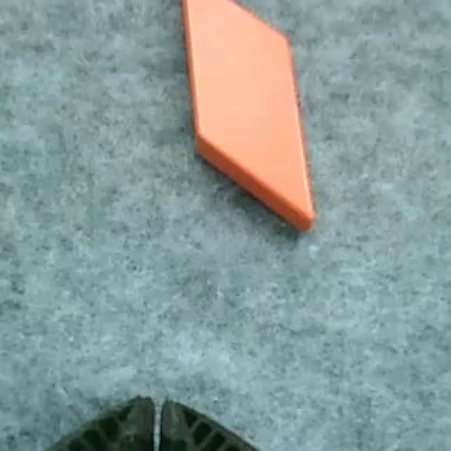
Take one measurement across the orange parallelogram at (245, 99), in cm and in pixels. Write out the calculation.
Physical size ≈ 2.5 cm
Edge pixels: (193, 107), (296, 92)
Size in the image = √((296 - 193)² + (107 - 92)²) = 104 px
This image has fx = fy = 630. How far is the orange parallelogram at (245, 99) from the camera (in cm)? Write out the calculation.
Distance from the camera = focal length × physical size / size in the image = 630 × 2.5 / 104 = 15.1 cm
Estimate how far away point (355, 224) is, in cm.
15.5
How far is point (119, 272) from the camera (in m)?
0.153
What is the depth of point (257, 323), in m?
0.148
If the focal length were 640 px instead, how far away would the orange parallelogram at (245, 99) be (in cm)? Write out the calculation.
Distance from the camera = focal length × physical size / size in the image = 640 × 2.5 / 104 = 15.4 cm
